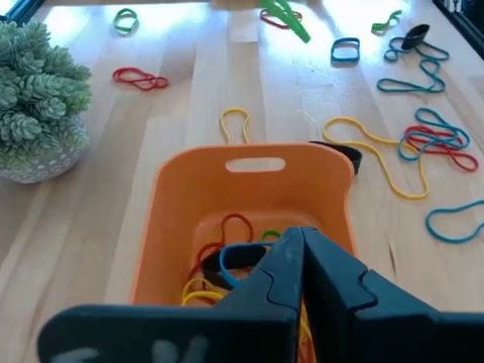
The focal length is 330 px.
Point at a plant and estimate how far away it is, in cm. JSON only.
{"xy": [13, 95], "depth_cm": 24.1}
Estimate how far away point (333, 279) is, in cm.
7.0
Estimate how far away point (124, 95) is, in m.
0.420
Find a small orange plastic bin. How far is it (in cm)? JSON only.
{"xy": [293, 196], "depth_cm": 29.0}
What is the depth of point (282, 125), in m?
0.383
